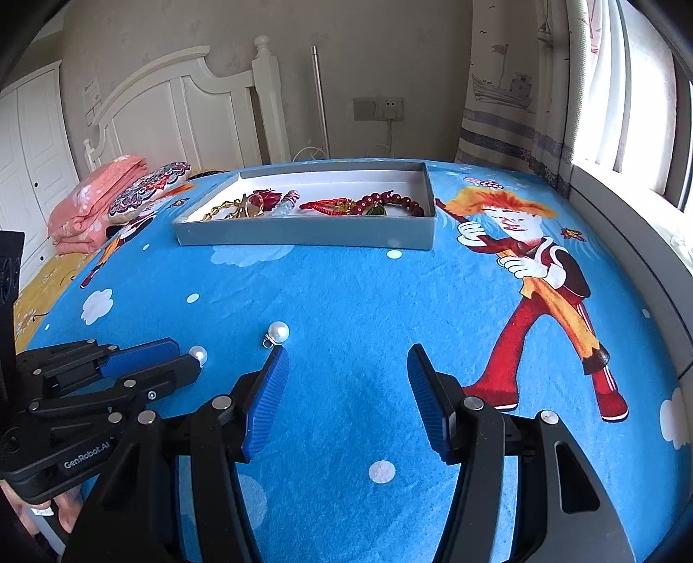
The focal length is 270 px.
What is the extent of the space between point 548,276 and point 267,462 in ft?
0.847

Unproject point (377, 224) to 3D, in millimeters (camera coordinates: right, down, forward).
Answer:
(24, -53, 221)

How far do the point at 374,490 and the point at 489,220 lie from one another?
27.8 centimetres

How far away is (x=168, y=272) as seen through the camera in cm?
25.0

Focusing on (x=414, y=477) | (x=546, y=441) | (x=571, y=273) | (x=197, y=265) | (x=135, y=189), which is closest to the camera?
(x=546, y=441)

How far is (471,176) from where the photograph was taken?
37.9 centimetres

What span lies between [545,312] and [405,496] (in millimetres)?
165

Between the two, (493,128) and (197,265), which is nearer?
(197,265)

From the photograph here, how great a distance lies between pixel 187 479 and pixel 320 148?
95.9 cm

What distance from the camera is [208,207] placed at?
329 millimetres

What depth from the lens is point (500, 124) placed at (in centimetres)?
47.3

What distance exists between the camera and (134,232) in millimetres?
360

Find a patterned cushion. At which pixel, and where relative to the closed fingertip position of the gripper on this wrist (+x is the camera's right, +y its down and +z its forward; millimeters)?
(149, 188), offset (-676, -371, 548)

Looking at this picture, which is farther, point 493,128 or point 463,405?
point 493,128

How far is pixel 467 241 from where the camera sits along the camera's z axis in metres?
0.240

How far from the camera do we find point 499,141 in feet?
1.636

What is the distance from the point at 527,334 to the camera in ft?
0.507

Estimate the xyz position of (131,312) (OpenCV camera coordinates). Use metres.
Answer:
(-0.222, 0.026, 0.207)
